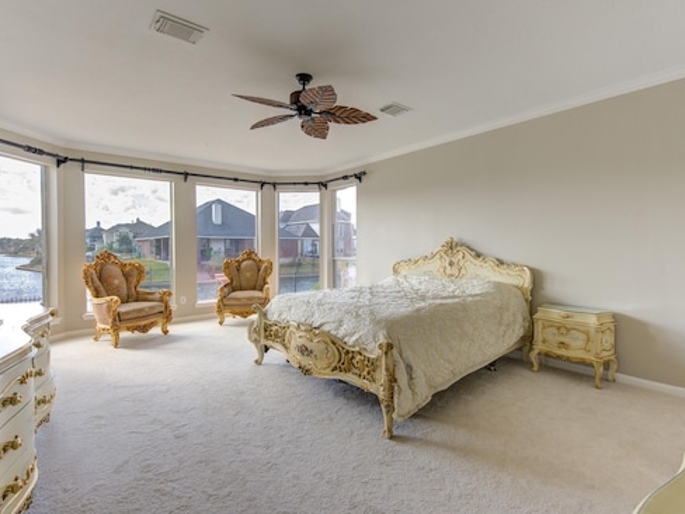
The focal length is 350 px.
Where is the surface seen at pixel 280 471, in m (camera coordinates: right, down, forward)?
(-0.35, 1.23, 2.05)

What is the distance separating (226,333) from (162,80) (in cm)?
335

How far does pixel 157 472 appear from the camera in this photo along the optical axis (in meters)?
2.06

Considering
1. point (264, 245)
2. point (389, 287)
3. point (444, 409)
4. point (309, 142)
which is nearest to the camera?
point (444, 409)

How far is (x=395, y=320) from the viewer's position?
254 cm

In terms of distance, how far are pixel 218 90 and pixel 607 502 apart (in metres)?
4.00

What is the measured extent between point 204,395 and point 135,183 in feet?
13.0

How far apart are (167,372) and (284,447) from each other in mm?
1917

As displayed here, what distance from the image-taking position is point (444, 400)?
9.54 feet

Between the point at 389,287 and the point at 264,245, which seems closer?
the point at 389,287

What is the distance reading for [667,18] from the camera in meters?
2.17

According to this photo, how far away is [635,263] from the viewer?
3117mm

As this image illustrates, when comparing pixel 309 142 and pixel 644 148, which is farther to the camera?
pixel 309 142

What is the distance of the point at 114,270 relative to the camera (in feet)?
16.4

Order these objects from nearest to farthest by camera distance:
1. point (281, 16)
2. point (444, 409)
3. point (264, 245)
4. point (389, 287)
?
point (281, 16) < point (444, 409) < point (389, 287) < point (264, 245)

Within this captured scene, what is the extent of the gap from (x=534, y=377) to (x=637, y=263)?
1.42 m

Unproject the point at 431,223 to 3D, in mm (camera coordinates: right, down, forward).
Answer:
(1269, -473, 4871)

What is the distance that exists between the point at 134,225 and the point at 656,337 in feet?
21.9

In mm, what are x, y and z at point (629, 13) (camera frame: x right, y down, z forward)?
(1830, -1552, 2116)

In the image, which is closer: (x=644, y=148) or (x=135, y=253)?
(x=644, y=148)

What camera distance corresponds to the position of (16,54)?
2.65m

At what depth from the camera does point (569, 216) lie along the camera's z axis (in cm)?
353

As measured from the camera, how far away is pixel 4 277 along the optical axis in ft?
13.8
